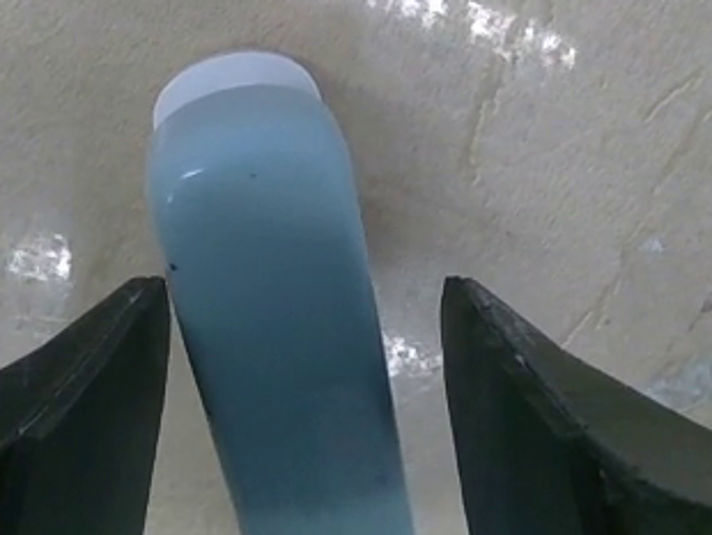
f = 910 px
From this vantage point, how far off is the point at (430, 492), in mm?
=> 198 millimeters
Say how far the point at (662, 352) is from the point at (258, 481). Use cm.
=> 9.9 centimeters
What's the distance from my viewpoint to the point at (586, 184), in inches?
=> 7.0 inches
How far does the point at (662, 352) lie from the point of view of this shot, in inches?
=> 7.7 inches
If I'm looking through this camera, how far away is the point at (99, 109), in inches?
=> 6.2 inches
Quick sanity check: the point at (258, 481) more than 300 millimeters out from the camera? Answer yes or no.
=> no
